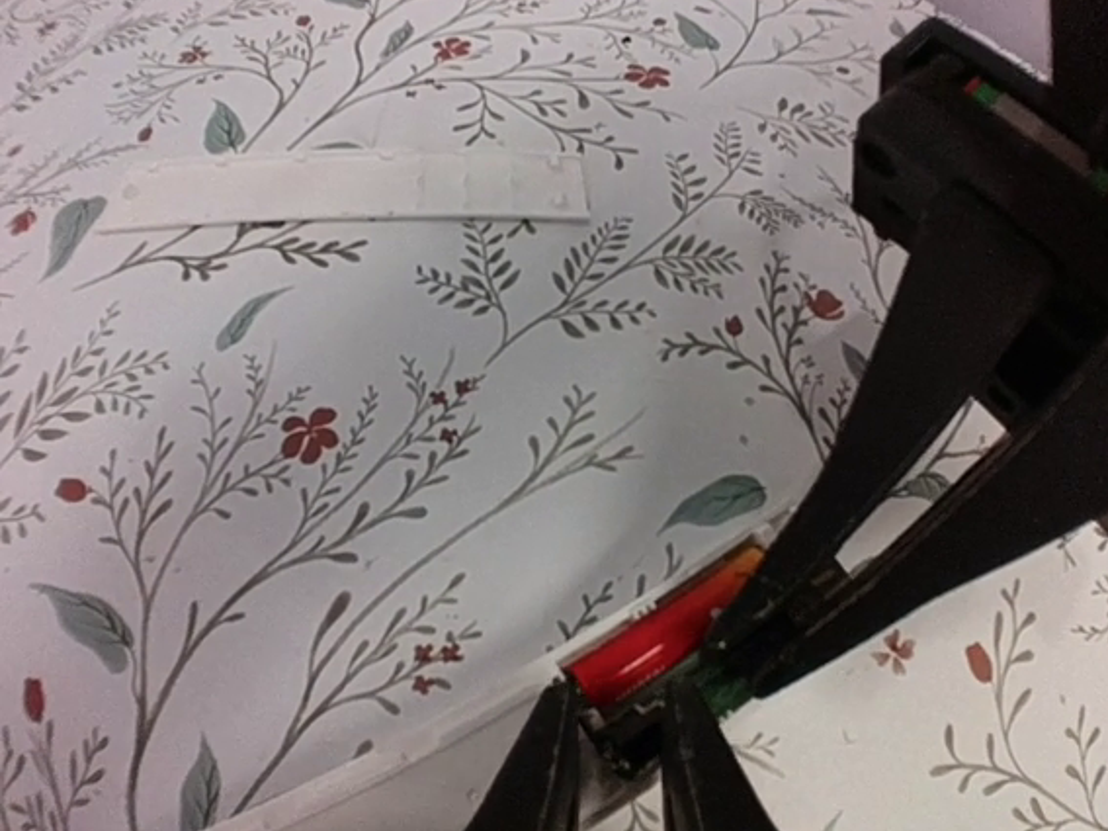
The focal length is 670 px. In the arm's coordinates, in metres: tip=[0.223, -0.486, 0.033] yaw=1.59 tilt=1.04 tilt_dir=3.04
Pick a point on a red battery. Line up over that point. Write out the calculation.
Red battery: at (667, 636)
Going straight down, the gripper lands at: (591, 721)
Error right in the image ≈ 0.010 m
Error up in the image ≈ 0.014 m
Image right, in the arm's axes = (cos(yaw), sin(yaw)) = (cos(1.59), sin(1.59)) = (-0.019, 1.000)
Image up, in the arm's axes = (-sin(yaw), cos(yaw)) = (-1.000, -0.019)
Move = error right * image right + error up * image up = 0.010 * (-0.019, 1.000) + 0.014 * (-1.000, -0.019) = (-0.014, 0.010) m
New position = tip + move = (0.223, -0.486) + (-0.014, 0.010) = (0.209, -0.476) m
Distance to move = sqrt((-0.014)^2 + 0.010^2) = 0.017 m
Already lined up (within 0.02 m)? 0.017 < 0.02, so yes
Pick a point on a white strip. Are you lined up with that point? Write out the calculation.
White strip: at (340, 184)
Going straight down, the gripper lands at: (591, 721)
Error right in the image ≈ -0.077 m
Error up in the image ≈ 0.135 m
Image right, in the arm's axes = (cos(yaw), sin(yaw)) = (cos(1.59), sin(1.59)) = (-0.019, 1.000)
Image up, in the arm's axes = (-sin(yaw), cos(yaw)) = (-1.000, -0.019)
Move = error right * image right + error up * image up = -0.077 * (-0.019, 1.000) + 0.135 * (-1.000, -0.019) = (-0.134, -0.080) m
New position = tip + move = (0.223, -0.486) + (-0.134, -0.080) = (0.089, -0.566) m
Distance to move = sqrt((-0.134)^2 + (-0.080)^2) = 0.156 m
Lined up (within 0.02 m)? 0.156 >= 0.02, so no
